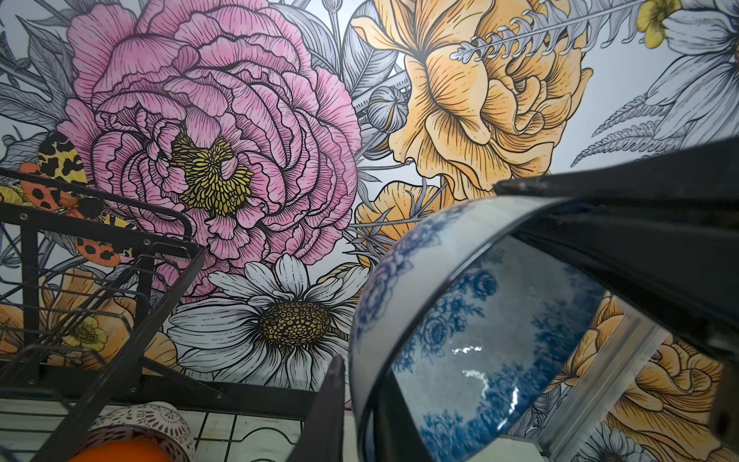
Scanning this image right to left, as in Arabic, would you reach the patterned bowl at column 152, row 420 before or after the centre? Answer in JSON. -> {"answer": "after"}
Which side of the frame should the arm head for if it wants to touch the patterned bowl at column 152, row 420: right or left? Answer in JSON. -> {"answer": "left"}
